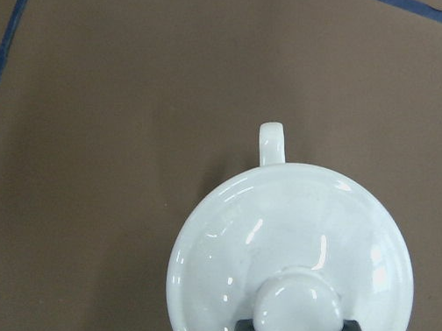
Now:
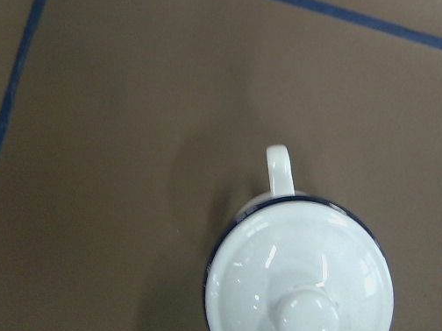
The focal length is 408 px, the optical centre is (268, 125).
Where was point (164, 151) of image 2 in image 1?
[158, 123]
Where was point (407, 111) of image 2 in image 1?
[426, 98]
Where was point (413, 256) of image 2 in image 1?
[421, 257]
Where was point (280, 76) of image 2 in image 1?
[287, 51]
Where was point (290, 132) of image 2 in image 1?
[294, 112]
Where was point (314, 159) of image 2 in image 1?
[318, 143]
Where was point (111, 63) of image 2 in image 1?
[109, 26]
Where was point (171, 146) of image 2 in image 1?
[166, 118]
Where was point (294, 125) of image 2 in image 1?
[299, 105]
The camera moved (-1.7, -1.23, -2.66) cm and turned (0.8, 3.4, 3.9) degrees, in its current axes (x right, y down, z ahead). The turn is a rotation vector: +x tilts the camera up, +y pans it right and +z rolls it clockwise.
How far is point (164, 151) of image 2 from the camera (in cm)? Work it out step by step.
Same point in image 1: (158, 123)
Lens distortion: small
Without the rotation = (158, 123) rotated by (-0.8, -3.4, -3.9) degrees = (132, 137)
Parallax in x = 132 - 164 = -32 px
Pixels from centre = 132 - 268 = -136 px
Depth = (focal length · move right - pixels from centre · move ahead) / parallax = (408 · (-1.7) - (-136) · (-2.66)) / (-32) = (-693.6 - 361.76) / (-32) = -1055.36 / (-32) = 33.0 cm
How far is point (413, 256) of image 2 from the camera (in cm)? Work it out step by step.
Same point in image 1: (421, 257)
Lens distortion: small
Without the rotation = (421, 257) rotated by (-0.8, -3.4, -3.9) degrees = (403, 251)
Parallax in x = 403 - 413 = -10 px
Pixels from centre = 403 - 268 = 135 px
Depth = (focal length · move right - pixels from centre · move ahead) / parallax = (408 · (-1.7) - 135 · (-2.66)) / (-10) = (-693.6 - (-359.1)) / (-10) = -334.5 / (-10) = 33.5 cm
